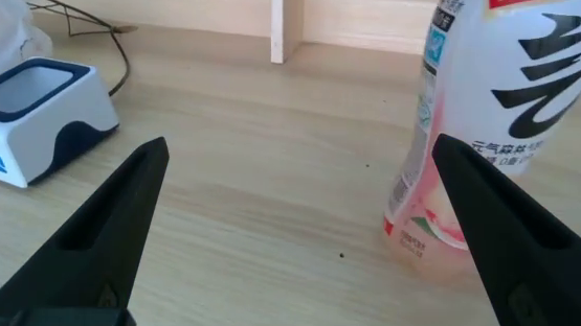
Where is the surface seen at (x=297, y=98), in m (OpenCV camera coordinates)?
(0.008, -0.078, 0.413)

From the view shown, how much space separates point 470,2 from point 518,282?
0.105 m

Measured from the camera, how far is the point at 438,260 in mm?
205

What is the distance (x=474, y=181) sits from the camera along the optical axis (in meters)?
0.097

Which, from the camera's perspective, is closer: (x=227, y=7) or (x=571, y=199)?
(x=571, y=199)

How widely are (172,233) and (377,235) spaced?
0.497ft

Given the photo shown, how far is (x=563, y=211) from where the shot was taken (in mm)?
271

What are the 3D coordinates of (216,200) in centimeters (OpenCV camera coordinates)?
(-6.1, 3.0, 27.9)

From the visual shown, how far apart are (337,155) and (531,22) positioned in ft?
0.694

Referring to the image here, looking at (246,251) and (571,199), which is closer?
(246,251)

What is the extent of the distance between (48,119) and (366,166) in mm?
280

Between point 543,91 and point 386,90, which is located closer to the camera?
point 543,91

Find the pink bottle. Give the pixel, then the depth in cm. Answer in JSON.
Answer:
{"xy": [484, 119], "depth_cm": 14.6}

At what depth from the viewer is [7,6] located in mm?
458

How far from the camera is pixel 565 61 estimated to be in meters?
0.127

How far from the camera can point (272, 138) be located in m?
0.347

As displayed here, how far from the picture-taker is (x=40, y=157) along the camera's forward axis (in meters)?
0.283

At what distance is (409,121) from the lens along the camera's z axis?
1.215 feet
